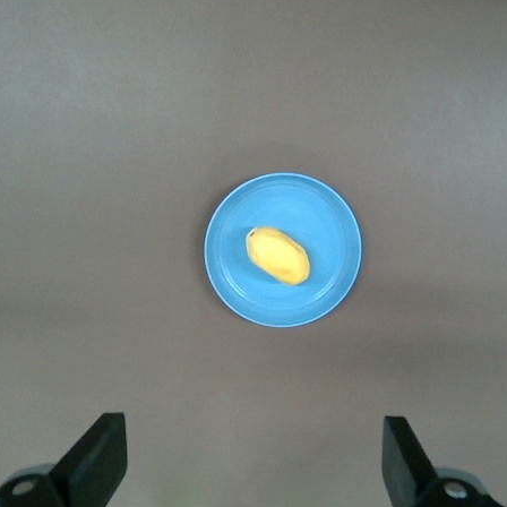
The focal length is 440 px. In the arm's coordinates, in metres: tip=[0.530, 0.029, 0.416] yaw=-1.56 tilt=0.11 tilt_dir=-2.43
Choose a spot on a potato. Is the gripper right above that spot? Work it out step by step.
Potato: pixel (278, 254)
Going straight down, the gripper lands at: (253, 256)
Gap right in the image ≈ 0.031 m
Gap up in the image ≈ 0.004 m
Image right, in the arm's axes = (cos(yaw), sin(yaw)) = (cos(-1.56), sin(-1.56)) = (0.011, -1.000)
Image up, in the arm's axes = (-sin(yaw), cos(yaw)) = (1.000, 0.011)
Move = gap right × image right + gap up × image up = 0.031 × (0.011, -1.000) + 0.004 × (1.000, 0.011) = (0.004, -0.031) m
Target = tip + move = (0.530, 0.029) + (0.004, -0.031) = (0.534, -0.002) m
Distance to move = √(0.004² + (-0.031)²) = 0.031 m
Lined up (within 0.02 m)? 0.031 ≥ 0.02, so no
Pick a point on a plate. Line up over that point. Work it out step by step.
Plate: pixel (323, 220)
Going straight down, the gripper lands at: (253, 256)
Gap right in the image ≈ 0.090 m
Gap up in the image ≈ 0.038 m
Image right, in the arm's axes = (cos(yaw), sin(yaw)) = (cos(-1.56), sin(-1.56)) = (0.011, -1.000)
Image up, in the arm's axes = (-sin(yaw), cos(yaw)) = (1.000, 0.011)
Move = gap right × image right + gap up × image up = 0.090 × (0.011, -1.000) + 0.038 × (1.000, 0.011) = (0.039, -0.090) m
Target = tip + move = (0.530, 0.029) + (0.039, -0.090) = (0.569, -0.061) m
Distance to move = √(0.039² + (-0.090)²) = 0.098 m
Lined up before moving (within 0.02 m)? 0.098 ≥ 0.02, so no
